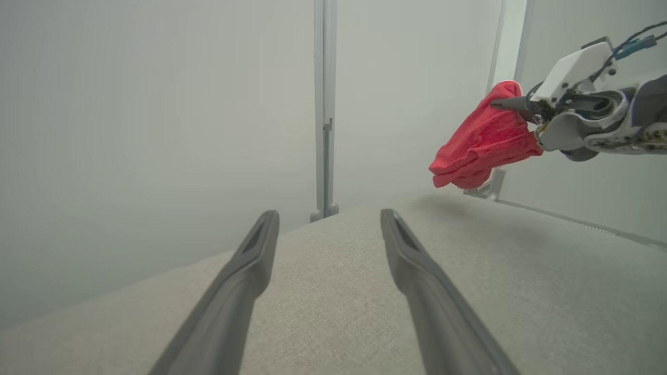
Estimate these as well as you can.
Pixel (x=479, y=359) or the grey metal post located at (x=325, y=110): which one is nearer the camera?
Pixel (x=479, y=359)

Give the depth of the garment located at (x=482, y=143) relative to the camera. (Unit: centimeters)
Approximately 39.1 cm

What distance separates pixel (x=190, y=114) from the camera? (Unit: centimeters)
Approximately 48.1 cm

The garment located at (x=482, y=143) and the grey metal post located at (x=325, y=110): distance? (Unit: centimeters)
Approximately 41.2 cm

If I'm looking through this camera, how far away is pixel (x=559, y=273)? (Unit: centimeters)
Approximately 27.4 cm

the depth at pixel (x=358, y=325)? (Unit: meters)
Approximately 0.203 m

